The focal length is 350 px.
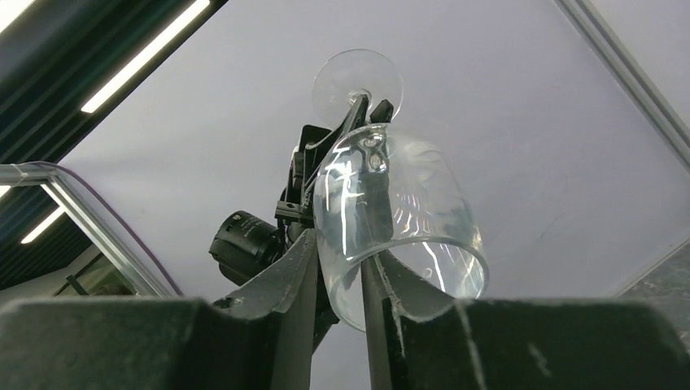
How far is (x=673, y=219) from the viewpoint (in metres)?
0.717

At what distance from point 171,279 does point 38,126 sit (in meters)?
2.208

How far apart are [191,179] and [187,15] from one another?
205.8 centimetres

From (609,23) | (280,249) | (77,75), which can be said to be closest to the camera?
(280,249)

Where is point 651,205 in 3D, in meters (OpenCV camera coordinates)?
(0.632, 0.018, 0.715)

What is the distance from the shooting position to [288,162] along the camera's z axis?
28.16 inches

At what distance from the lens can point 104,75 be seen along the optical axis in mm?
2216

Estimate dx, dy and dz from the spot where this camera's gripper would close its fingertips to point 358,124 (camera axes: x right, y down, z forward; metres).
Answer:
(0.011, -0.061, 0.067)

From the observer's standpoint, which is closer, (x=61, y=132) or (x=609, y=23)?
(x=609, y=23)

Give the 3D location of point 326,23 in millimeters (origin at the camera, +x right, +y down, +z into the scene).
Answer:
(-32, -336, 683)

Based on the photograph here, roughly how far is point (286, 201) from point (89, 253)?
4796 mm

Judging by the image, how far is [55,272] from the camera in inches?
163.65

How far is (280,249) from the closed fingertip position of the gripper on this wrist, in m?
0.189

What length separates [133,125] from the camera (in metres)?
0.713

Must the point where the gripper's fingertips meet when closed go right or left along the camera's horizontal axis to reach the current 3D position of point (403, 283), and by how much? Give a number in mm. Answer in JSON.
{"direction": "right", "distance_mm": 17}

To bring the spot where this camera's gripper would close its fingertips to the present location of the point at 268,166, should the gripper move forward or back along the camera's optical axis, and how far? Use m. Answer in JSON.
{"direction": "forward", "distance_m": 0.568}

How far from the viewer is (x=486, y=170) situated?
715 millimetres

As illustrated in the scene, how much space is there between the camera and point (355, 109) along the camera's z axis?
8.61 inches

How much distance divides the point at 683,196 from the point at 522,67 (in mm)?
424

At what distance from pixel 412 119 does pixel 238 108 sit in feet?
1.142

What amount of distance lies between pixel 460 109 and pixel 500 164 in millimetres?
139

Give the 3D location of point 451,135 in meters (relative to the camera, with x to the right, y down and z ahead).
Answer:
(0.219, -0.123, 0.707)

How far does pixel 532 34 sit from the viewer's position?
26.79 inches

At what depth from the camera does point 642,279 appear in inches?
25.44

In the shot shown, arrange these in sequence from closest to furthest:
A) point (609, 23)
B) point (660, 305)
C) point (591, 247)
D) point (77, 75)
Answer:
point (660, 305)
point (609, 23)
point (591, 247)
point (77, 75)

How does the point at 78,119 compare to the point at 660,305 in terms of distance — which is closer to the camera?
the point at 660,305

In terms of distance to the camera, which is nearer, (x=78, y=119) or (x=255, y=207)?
(x=255, y=207)
